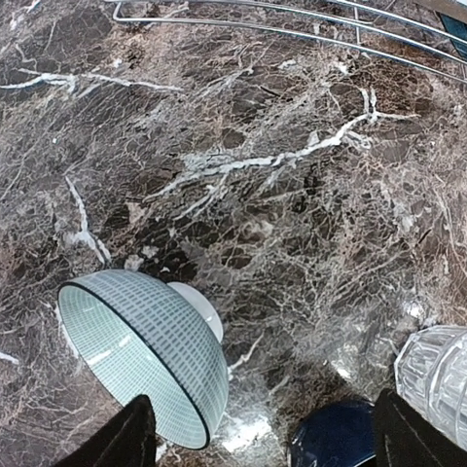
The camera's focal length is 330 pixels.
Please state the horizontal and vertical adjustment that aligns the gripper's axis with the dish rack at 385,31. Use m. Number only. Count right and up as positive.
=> 0.114, 0.155
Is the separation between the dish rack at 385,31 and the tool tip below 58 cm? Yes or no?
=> yes
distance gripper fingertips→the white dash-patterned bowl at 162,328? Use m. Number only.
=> 0.054
